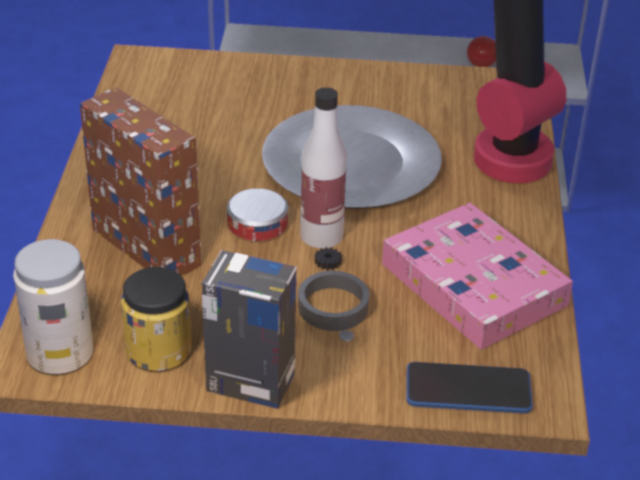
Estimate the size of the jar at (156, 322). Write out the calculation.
True size ≈ 12.6 cm
Opposite edges: (152, 267), (161, 369)
Size in pixels = √((161 − 152)² + (369 − 267)²) = 102 px
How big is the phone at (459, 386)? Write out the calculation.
True size ≈ 14.8 cm
Opposite edges: (407, 383), (530, 391)
Size in pixels = √((530 − 407)² + (391 − 383)²) = 123 px
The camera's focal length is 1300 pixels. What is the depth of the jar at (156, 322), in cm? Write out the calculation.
Distance = focal length × true size ÷ size in pixels = 1300 × 12.6 ÷ 102 = 160.6 cm
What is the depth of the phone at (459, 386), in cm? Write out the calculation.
Distance = focal length × true size ÷ size in pixels = 1300 × 14.8 ÷ 123 = 156.4 cm
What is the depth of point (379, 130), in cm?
201.0
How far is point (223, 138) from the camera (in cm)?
199.4
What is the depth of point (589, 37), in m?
3.995
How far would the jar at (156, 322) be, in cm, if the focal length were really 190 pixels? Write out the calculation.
Distance = focal length × true size ÷ size in pixels = 190 × 12.6 ÷ 102 = 23.5 cm
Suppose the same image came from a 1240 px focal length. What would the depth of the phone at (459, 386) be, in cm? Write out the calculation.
Distance = focal length × true size ÷ size in pixels = 1240 × 14.8 ÷ 123 = 149.2 cm
